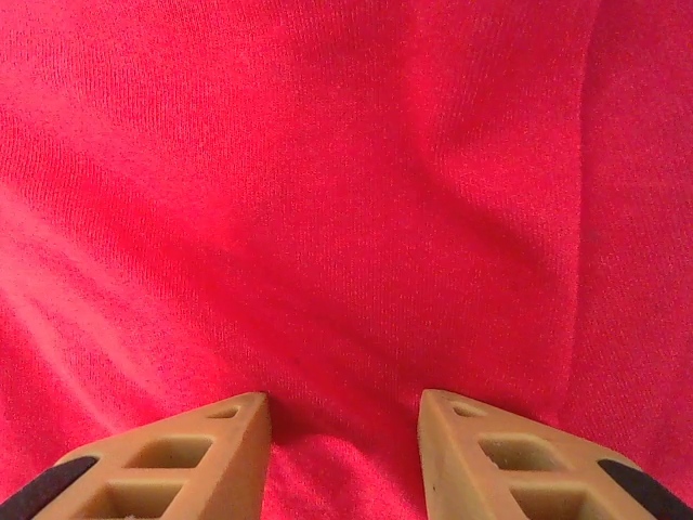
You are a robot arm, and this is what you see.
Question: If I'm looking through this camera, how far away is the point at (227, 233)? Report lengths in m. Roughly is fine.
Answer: 0.09m

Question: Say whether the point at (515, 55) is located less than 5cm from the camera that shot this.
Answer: No

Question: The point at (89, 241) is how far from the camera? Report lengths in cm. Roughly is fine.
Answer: 9cm

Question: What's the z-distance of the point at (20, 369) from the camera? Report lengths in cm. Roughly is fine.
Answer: 11cm

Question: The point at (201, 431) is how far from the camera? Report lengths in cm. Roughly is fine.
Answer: 7cm

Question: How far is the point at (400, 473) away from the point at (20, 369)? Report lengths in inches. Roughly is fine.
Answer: 4in

